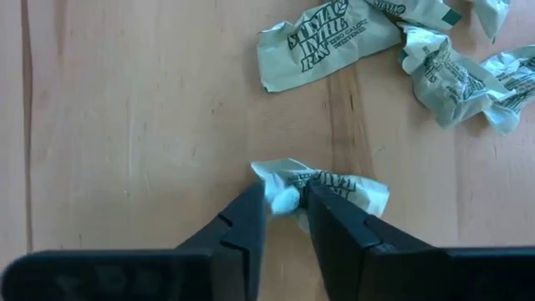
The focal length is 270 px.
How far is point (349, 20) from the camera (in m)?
0.108
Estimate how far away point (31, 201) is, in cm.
10.4
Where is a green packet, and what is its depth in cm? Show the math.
Pixel: (343, 30)
Edges: (259, 68), (382, 13)
Size in pixels = √((382 − 259)² + (68 − 13)²) = 135 px
Physical size ≈ 5.4 cm
Distance = focal length × physical size ÷ size in pixels = 270 × 5.4 ÷ 135 = 10.8 cm
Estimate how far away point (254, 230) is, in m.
0.068
